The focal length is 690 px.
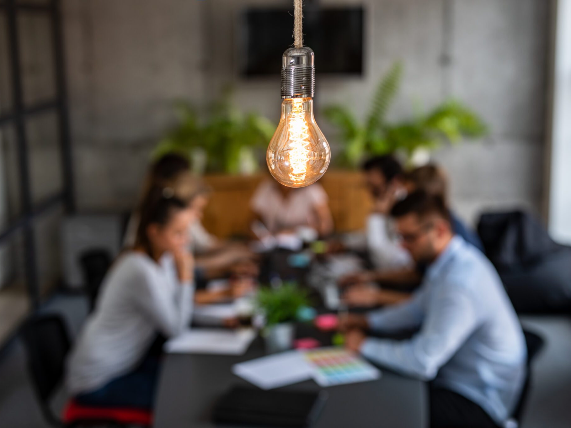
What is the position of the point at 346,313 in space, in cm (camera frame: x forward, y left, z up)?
(362, -32, -53)

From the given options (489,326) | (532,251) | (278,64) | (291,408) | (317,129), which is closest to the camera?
(317,129)

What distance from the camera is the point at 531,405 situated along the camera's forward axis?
14.4ft

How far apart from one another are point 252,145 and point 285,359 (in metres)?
4.03

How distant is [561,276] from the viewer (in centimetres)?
562

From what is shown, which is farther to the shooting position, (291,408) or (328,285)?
(328,285)

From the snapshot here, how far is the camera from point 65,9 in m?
7.09

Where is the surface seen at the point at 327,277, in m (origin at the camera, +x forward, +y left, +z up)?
(4.12, -0.25, -0.38)

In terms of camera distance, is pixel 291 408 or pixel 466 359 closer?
pixel 291 408

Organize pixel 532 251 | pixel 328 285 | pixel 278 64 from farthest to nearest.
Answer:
pixel 278 64, pixel 532 251, pixel 328 285

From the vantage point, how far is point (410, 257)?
4.56 meters

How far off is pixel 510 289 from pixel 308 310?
2570 mm

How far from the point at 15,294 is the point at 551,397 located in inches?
173

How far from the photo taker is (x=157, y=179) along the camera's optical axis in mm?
4775

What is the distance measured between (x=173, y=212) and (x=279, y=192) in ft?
7.35

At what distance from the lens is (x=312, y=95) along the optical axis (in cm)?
168

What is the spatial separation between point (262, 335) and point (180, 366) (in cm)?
47

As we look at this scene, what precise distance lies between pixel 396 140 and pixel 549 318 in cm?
227

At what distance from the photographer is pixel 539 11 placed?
22.7ft

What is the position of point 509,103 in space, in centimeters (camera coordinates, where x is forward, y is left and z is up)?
(716, -233, 115)

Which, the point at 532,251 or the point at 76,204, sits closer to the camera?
the point at 532,251

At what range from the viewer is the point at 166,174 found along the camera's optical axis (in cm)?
476

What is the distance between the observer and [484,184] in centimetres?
732
